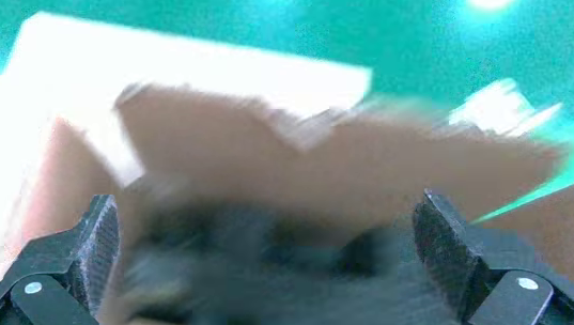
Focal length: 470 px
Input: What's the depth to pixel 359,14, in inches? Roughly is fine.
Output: 19 in.
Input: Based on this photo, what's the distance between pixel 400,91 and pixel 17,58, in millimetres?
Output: 364 mm.
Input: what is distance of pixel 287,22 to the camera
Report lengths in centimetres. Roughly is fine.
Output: 47 cm.
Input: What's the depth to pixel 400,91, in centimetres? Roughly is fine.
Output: 46 cm.
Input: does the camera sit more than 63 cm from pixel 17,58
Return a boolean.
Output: False
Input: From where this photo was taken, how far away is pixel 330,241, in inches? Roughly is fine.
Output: 14 in.
